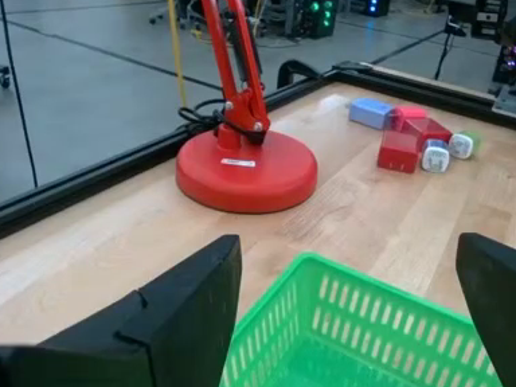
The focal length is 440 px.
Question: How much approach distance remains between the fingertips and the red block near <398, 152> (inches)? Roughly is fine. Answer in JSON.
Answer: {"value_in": 15}

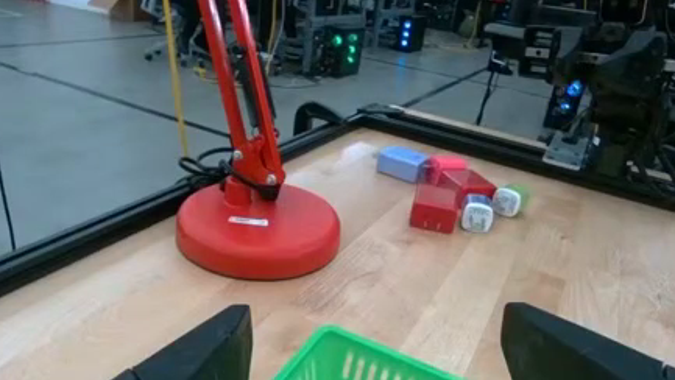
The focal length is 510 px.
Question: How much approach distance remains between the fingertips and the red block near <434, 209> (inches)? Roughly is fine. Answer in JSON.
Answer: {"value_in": 15}

